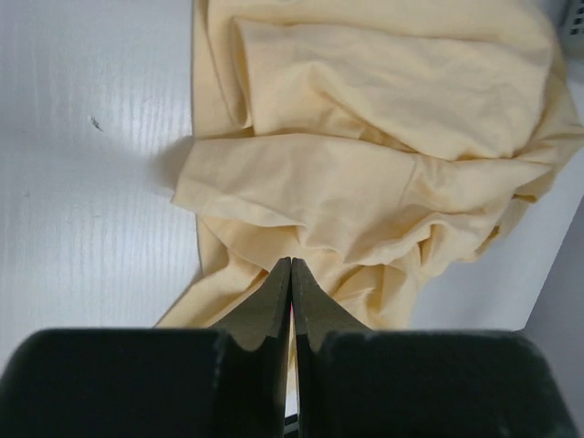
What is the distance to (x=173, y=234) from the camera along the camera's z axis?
9.24 inches

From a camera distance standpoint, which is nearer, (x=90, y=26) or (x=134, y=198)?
(x=90, y=26)

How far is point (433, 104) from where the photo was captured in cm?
30.8

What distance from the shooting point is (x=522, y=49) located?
36.4 cm

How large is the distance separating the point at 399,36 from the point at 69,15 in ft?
0.738

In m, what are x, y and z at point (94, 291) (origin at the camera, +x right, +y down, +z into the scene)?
(-0.123, 0.041, 0.219)

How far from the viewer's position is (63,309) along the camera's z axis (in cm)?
21.3

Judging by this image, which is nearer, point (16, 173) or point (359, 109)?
point (16, 173)

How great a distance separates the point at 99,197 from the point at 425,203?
25.9 cm

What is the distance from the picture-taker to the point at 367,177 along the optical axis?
0.287 m

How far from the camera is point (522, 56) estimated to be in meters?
0.347

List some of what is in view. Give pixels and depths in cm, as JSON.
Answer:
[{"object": "cream shirt", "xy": [365, 138], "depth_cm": 27.7}]

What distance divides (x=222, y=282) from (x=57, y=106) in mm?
148

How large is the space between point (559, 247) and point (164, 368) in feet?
2.706

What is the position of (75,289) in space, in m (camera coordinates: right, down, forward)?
(-0.131, 0.039, 0.212)

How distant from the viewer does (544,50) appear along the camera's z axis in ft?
1.290

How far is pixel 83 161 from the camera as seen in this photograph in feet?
0.629
